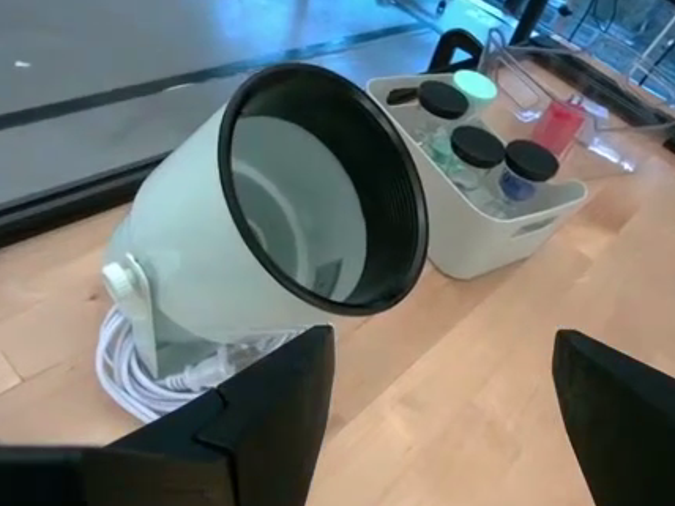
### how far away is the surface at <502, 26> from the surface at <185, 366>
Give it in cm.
345.6 cm or so.

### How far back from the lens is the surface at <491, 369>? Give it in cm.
37.8 cm.

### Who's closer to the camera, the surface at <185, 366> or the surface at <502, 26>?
The surface at <185, 366> is in front.

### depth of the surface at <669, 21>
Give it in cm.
That's 101.3 cm.

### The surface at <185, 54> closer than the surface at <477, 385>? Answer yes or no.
No

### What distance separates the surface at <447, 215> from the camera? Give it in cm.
I'd say 39.6 cm.

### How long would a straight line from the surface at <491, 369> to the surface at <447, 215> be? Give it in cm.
~12.4 cm

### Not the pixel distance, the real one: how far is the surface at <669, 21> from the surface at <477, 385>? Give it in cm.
Best guess: 106.4 cm.

